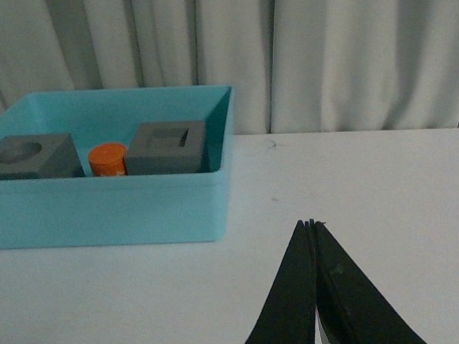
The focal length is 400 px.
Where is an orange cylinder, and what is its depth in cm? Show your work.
Location: (107, 155)
Endpoints: (89, 158), (123, 158)
Span in pixels = 123 - 89 = 34 px
Physical span ~ 4.1 cm
Depth = focal length * physical span / span in pixels = 400 * 4.1 / 34 = 48.2 cm
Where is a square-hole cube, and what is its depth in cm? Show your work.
Location: (165, 147)
Endpoints: (127, 149), (203, 146)
Span in pixels = sqrt((203 - 127)**2 + (149 - 146)**2) = 76 px
Physical span ~ 9.2 cm
Depth = focal length * physical span / span in pixels = 400 * 9.2 / 76 = 48.4 cm
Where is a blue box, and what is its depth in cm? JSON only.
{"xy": [176, 207], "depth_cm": 43.2}
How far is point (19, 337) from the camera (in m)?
0.37
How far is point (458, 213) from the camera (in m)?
0.50
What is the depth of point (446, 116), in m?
0.67
